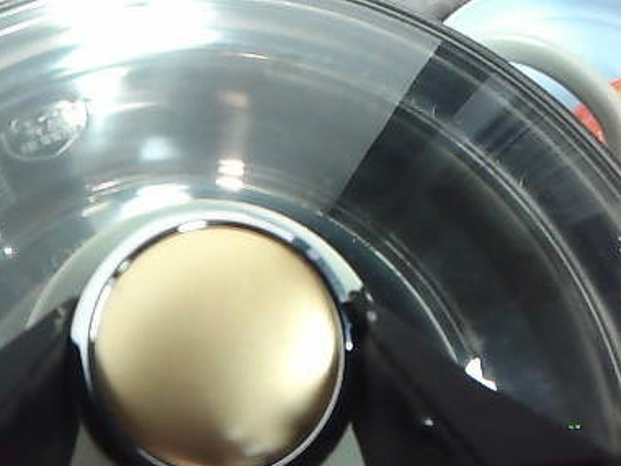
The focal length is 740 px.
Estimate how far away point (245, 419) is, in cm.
10.9
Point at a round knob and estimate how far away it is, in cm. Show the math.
Position in the image: (219, 344)
Opposite edges: (93, 350), (342, 350)
Apparent size = 342 - 93 = 249 px
Actual size ≈ 3.8 cm
Distance from the camera = focal length × actual size / apparent size = 740 × 3.8 / 249 = 11.3 cm
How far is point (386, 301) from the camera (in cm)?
23.3
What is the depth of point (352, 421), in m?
0.127
